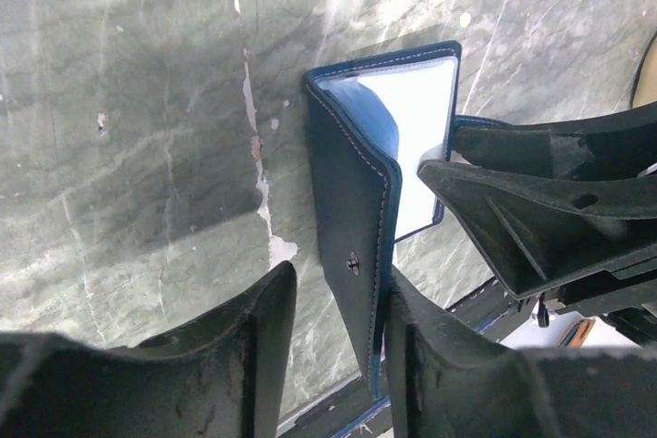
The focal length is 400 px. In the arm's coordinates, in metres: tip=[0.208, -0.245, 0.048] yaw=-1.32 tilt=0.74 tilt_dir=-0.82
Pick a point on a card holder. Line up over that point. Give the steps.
Card holder: at (382, 96)
Spot straight below the gripper: (337, 267)
Offset right in the picture ≈ 0.052 m
Offset up in the picture ≈ 0.049 m
Picture right, in the arm's axes = (cos(yaw), sin(yaw)) = (cos(-1.32), sin(-1.32)) = (0.248, -0.969)
Picture up, in the arm's axes = (-sin(yaw), cos(yaw)) = (0.969, 0.248)
Move = offset right · picture right + offset up · picture up = 0.052 · (0.248, -0.969) + 0.049 · (0.969, 0.248) = (0.060, -0.038) m
Goal = tip + move = (0.208, -0.245) + (0.060, -0.038) = (0.268, -0.283) m
Length of the move = √(0.060² + (-0.038)²) = 0.071 m
Lined up already (within 0.02 m)? 0.071 ≥ 0.02, so no
